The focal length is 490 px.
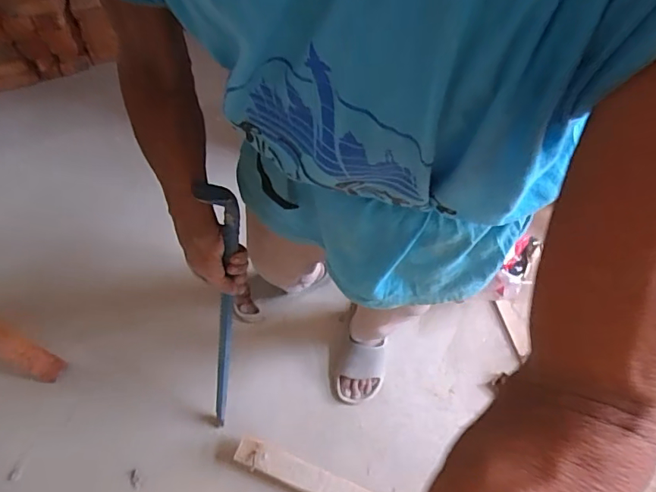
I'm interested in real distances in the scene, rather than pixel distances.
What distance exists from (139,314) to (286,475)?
0.652 metres

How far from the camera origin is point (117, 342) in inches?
52.48

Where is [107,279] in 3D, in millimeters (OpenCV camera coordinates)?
(-670, 101, 1463)

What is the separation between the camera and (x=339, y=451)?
1125 mm

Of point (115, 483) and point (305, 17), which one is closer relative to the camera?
point (305, 17)

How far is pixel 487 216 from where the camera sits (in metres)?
0.351

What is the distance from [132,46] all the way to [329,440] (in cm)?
96.3

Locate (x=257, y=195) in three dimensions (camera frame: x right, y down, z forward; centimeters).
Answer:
(-8.3, -5.9, 56.8)

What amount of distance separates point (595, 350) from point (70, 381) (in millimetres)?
1319

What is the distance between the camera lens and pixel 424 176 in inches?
11.66

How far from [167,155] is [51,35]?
1092 mm

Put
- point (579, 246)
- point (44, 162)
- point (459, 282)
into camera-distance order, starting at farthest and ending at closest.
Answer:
1. point (44, 162)
2. point (459, 282)
3. point (579, 246)

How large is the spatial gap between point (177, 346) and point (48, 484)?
1.463 feet

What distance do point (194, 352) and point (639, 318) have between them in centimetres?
134.5

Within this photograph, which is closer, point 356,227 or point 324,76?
point 324,76

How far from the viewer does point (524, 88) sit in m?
0.203

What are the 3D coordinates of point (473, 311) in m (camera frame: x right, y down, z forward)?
(0.383, 0.172, 1.294)

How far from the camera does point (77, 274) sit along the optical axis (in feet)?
4.996

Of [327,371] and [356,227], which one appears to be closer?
[356,227]

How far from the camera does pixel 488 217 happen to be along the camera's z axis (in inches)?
13.97

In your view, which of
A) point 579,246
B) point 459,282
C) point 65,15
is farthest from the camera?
point 65,15

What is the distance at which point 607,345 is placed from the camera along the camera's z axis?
7.84 inches

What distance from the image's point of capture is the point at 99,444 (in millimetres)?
1183
